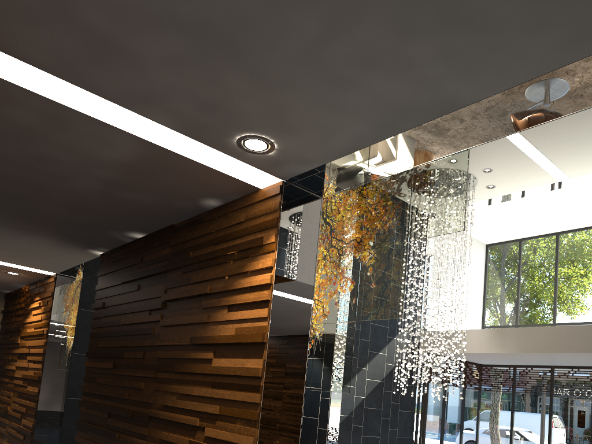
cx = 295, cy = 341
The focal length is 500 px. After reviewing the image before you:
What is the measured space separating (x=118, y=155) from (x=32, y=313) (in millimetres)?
4759

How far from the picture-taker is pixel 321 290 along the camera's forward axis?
4269 millimetres

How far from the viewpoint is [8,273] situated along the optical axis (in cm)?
635

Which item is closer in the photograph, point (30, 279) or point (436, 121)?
point (436, 121)

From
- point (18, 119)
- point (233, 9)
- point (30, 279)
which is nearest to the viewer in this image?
point (233, 9)

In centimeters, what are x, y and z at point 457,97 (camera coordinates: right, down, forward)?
(62, -94, 192)

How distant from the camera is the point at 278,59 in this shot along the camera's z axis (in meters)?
1.80

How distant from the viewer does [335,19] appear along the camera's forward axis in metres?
1.58

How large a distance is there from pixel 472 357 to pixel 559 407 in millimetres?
2221

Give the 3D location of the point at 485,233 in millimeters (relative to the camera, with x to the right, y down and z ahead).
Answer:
(4616, -2645, 12153)

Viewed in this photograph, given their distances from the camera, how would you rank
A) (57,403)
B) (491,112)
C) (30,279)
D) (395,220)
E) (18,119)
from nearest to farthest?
(491,112) < (18,119) < (395,220) < (57,403) < (30,279)

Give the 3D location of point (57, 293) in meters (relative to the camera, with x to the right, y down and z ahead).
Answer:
(-2.91, -0.58, 6.08)

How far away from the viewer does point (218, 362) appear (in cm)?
303

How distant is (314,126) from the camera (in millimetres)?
2216

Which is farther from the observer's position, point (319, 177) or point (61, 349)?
point (61, 349)

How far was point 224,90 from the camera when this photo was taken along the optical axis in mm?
2012

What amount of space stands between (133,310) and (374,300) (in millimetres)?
1957

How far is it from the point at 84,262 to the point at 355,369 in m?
5.62

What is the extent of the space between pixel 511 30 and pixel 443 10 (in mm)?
237

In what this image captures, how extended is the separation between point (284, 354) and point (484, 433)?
427 inches

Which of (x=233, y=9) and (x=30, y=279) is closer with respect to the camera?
(x=233, y=9)

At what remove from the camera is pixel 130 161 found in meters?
2.75

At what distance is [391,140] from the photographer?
2271mm
